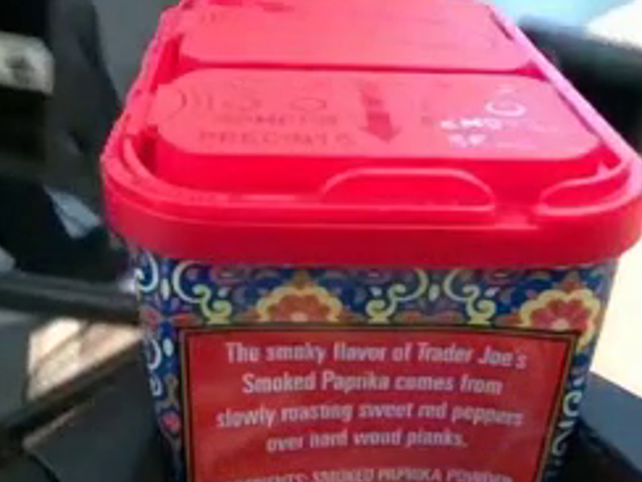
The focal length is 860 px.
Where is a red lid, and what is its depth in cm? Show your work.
Location: (356, 130)
Edge pixels: (122, 123), (614, 132)
Span in the image = √((614 − 122)² + (132 − 123)²) = 492 px
Real span ≈ 4.4 cm
Depth = focal length × real span ÷ span in the image = 860 × 4.4 ÷ 492 = 7.7 cm
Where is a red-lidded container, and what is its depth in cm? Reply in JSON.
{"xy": [374, 185], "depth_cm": 7.0}
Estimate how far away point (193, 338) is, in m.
0.076
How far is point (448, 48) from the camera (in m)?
0.093
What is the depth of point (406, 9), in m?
0.104
